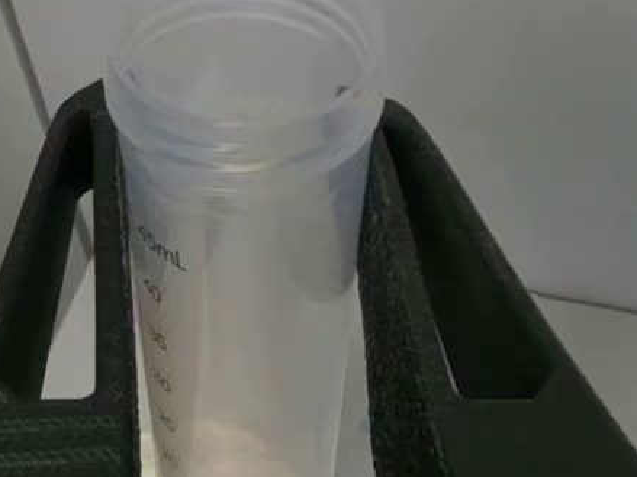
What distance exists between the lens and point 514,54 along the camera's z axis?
1.085 ft

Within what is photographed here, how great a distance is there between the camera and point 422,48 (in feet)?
1.108

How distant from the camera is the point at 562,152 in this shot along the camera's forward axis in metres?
0.365

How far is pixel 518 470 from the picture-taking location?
0.253ft

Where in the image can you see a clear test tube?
(240, 280)

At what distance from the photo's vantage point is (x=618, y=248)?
1.316 ft

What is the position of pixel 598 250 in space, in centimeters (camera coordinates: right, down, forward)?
(11.0, 0.3, 40.4)

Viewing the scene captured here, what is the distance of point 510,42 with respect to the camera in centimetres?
32.7

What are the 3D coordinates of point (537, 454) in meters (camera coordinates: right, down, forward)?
(0.016, 0.016, 0.078)

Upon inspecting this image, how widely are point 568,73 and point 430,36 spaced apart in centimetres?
4.7

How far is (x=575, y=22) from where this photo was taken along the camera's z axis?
1.030ft

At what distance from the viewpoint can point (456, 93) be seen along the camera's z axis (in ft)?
1.152
